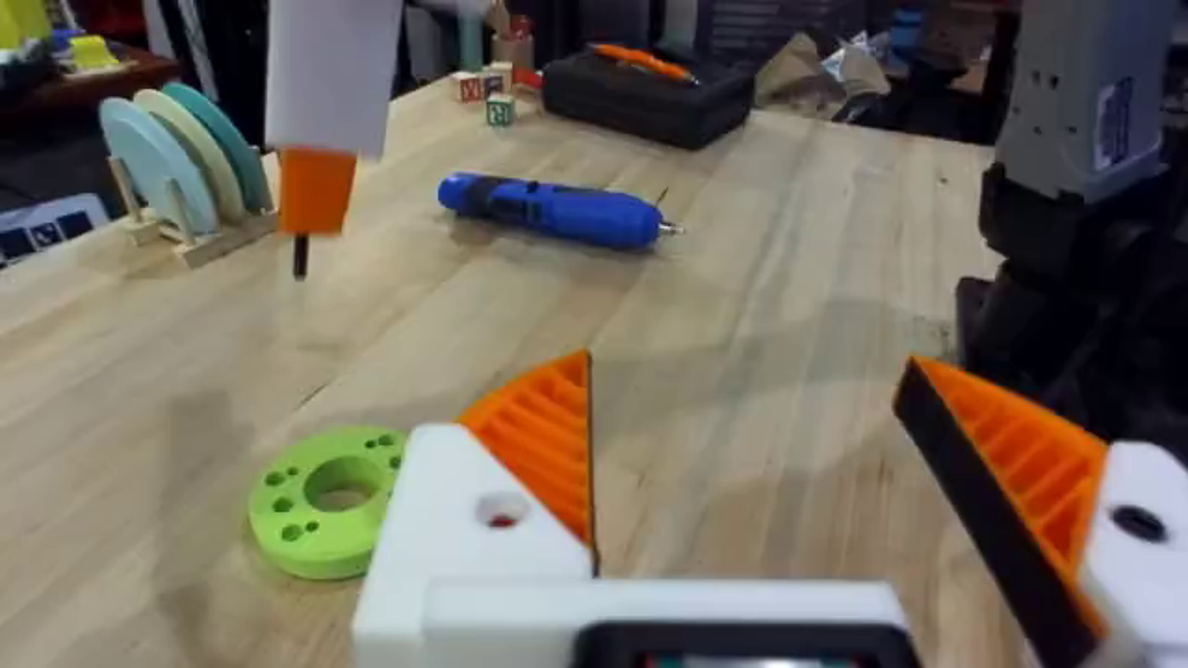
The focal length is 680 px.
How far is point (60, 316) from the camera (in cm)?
48.3
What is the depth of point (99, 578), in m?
0.32
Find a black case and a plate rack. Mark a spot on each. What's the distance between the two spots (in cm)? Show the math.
Black case: at (650, 93), depth ≈ 79.6 cm
Plate rack: at (197, 247), depth ≈ 54.2 cm
Offset in the image plane ≈ 44.3 cm
Depth offset = 79.6 − 54.2 = 25.4 cm
Straight-line distance = √(offset in the image plane² + depth offset²) = √(44.3² + 25.4²) = 51.1 cm
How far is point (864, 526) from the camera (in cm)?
35.8
